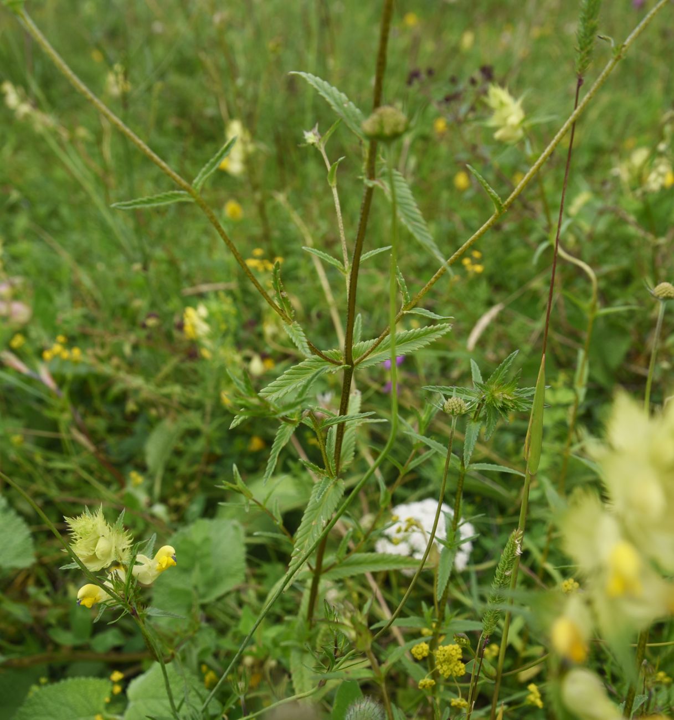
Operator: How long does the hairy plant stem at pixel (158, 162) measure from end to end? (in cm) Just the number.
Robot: 14.8
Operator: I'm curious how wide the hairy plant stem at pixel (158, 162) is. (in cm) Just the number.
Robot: 0.2
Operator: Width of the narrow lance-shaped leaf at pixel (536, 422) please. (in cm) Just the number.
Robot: 0.4
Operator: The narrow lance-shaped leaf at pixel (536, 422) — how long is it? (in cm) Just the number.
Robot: 4.1
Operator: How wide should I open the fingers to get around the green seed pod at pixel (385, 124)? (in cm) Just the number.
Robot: 1.2
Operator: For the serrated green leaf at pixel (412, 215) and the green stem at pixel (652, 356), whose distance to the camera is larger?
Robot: green stem
